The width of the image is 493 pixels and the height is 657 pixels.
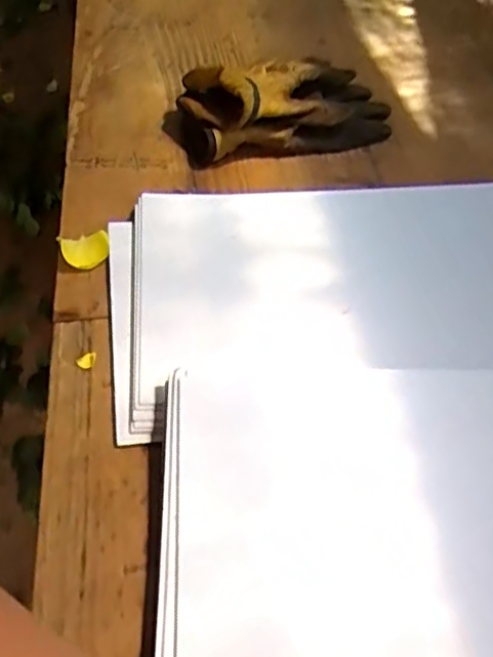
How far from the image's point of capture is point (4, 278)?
1.638 metres

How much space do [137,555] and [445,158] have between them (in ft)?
1.545

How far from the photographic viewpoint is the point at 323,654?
34.7cm

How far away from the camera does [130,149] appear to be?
2.058ft

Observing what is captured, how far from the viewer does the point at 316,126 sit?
60.7 cm

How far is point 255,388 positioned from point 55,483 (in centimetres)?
14.1

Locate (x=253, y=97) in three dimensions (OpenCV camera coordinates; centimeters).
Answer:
(0.6, -19.7, 55.8)

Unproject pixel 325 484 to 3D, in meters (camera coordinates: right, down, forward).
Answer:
(0.047, 0.093, 0.403)

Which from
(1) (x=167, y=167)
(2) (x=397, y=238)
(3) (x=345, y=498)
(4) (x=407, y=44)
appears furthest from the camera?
(4) (x=407, y=44)

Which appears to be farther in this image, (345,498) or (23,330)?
(23,330)

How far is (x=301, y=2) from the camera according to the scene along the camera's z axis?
793mm

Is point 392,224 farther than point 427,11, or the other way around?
point 427,11

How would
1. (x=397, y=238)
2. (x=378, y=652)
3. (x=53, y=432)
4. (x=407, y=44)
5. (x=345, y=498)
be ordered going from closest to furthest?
(x=378, y=652), (x=345, y=498), (x=53, y=432), (x=397, y=238), (x=407, y=44)

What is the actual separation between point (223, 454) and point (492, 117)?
1.580 ft

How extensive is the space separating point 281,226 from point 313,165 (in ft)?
0.375

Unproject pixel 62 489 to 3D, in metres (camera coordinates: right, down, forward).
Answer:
(-0.117, 0.102, 0.422)

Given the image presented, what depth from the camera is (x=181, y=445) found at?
414mm

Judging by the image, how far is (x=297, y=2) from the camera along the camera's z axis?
791mm

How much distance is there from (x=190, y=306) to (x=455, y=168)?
32.1cm

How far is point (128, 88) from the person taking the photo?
684 millimetres

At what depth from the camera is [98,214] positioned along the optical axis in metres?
0.557

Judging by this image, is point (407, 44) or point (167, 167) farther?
point (407, 44)

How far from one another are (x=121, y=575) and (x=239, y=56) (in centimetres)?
57.6
